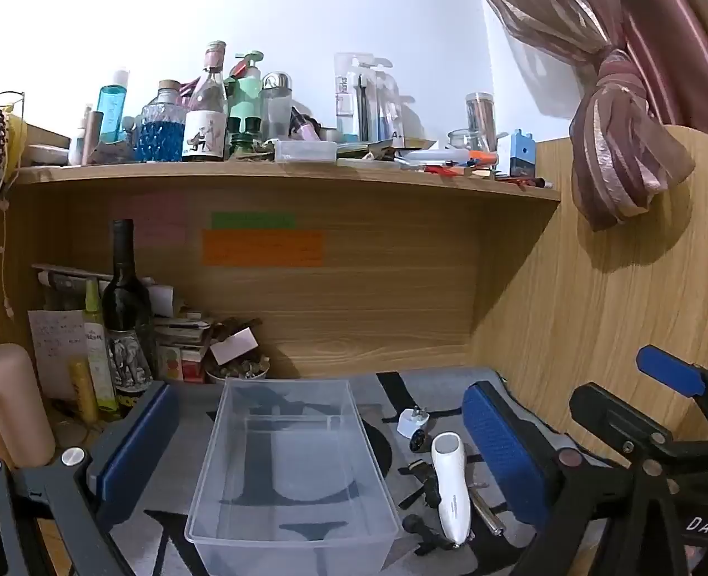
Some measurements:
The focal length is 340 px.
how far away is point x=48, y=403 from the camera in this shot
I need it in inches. 13.5 in.
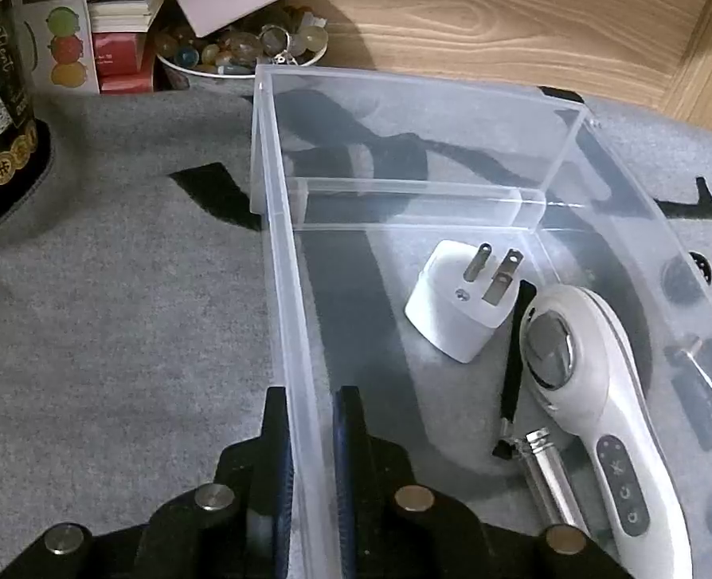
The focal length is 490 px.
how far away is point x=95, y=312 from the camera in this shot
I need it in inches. 7.1 in.
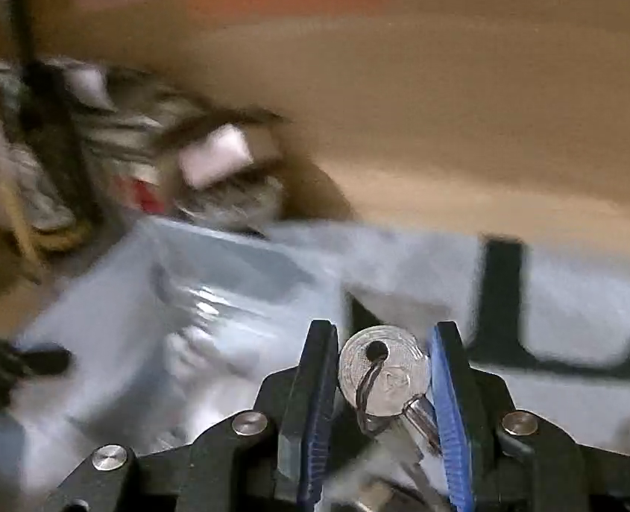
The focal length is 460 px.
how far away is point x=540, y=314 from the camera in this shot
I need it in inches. 13.0 in.
